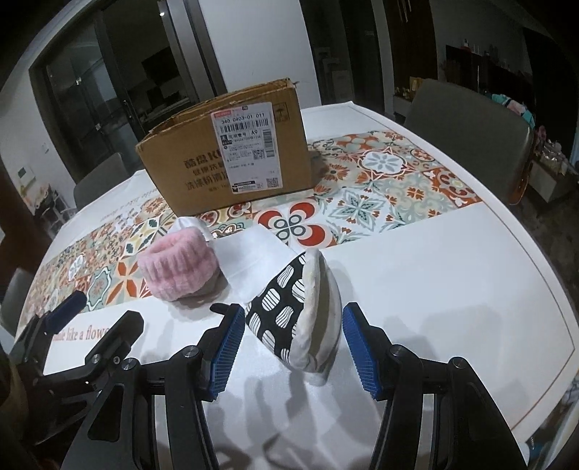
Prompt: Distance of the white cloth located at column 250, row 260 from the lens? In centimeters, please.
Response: I'd say 24.2 centimeters.

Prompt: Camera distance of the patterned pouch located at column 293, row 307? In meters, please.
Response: It's roughly 0.155 meters from the lens.

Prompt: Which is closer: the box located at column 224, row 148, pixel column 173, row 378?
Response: Should be pixel column 173, row 378.

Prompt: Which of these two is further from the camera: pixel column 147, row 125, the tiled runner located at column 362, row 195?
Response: pixel column 147, row 125

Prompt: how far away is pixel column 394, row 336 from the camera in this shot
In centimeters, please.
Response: Maybe 16.5 centimeters.

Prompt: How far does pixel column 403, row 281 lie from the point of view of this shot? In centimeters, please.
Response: About 19.5 centimeters from the camera.

